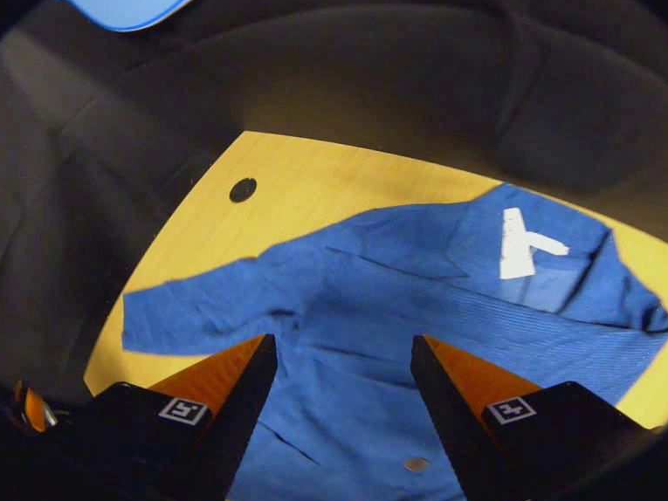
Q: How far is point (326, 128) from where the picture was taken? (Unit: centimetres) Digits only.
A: 36.4
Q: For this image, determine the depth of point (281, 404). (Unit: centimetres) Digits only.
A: 26.2
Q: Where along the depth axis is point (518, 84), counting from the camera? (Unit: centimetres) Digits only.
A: 15.2
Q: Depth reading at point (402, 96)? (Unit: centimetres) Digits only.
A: 23.8
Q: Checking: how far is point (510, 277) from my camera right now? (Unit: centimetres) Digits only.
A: 24.6
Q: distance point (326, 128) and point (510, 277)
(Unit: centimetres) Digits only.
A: 32.3
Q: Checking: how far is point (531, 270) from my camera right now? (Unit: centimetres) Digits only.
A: 24.0
